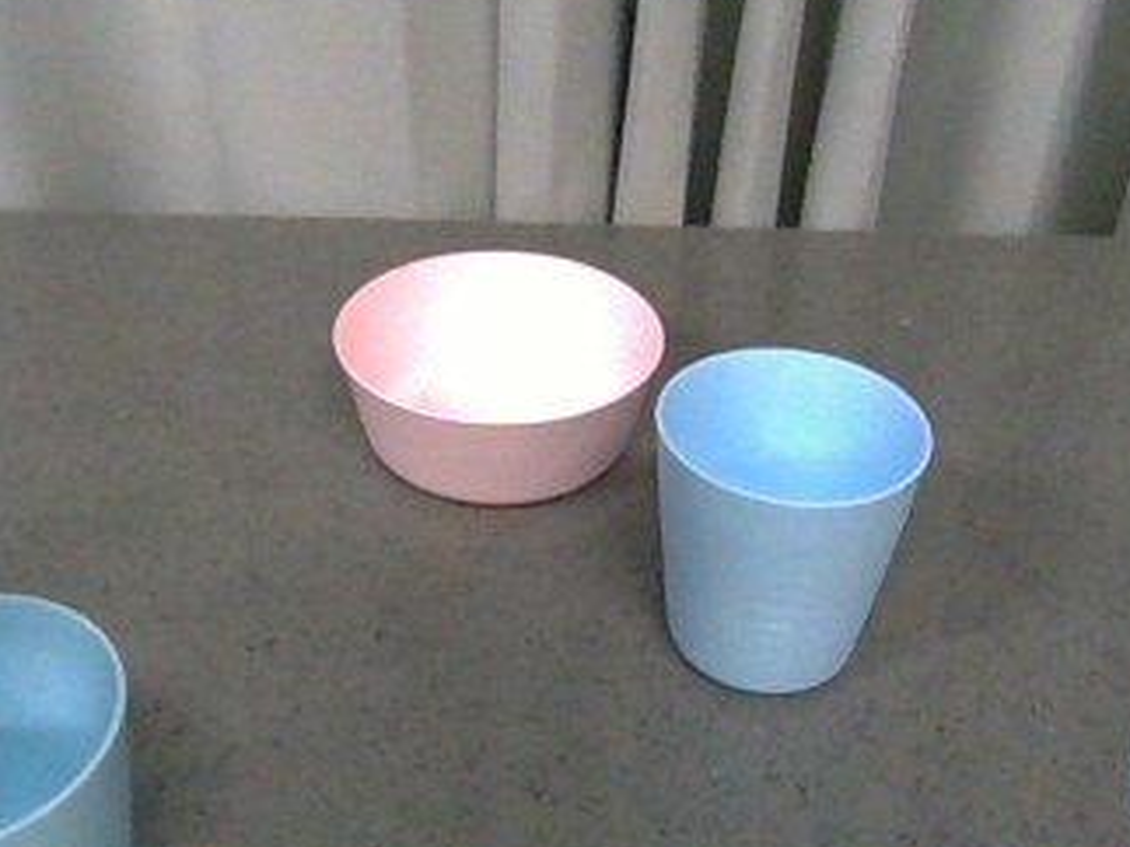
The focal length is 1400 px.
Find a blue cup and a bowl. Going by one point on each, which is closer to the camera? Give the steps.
Blue cup: at (795, 449), depth ≈ 43.5 cm
Bowl: at (498, 369), depth ≈ 55.9 cm
Comparison: 43.5 < 55.9
Answer: blue cup
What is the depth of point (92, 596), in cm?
46.0
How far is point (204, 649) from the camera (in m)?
0.439
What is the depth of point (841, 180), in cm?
67.2
